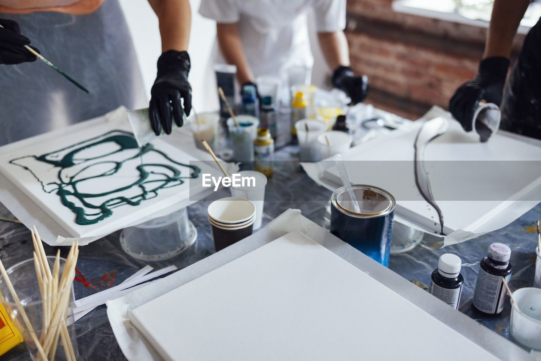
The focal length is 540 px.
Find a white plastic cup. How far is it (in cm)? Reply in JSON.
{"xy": [252, 193], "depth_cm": 90.7}
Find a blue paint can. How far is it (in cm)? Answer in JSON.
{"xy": [364, 221], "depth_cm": 77.5}
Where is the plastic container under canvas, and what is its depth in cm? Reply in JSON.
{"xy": [159, 237], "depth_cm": 88.1}
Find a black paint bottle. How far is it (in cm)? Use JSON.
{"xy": [493, 280], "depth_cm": 74.0}
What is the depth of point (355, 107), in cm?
140.1
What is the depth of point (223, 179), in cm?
100.5
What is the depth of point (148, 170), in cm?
102.4
